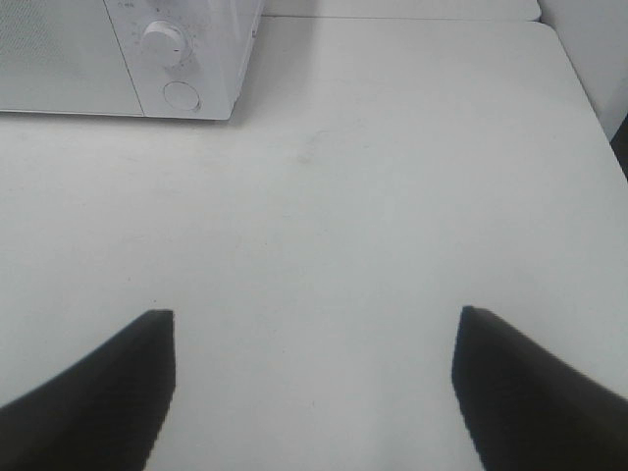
Which is farther from the spot the photo was taken from, pixel column 386, row 185 or pixel column 45, row 339?
Pixel column 386, row 185

How far is pixel column 563, row 424 from me, looking through this camera? (Unit: mm)
75 mm

How far away does pixel column 305, row 349 sit from the point where this was shot? (Unit: mm)
366 mm

Give the depth of pixel column 54, row 169 relative to the camera. (Unit: mm)
498 mm

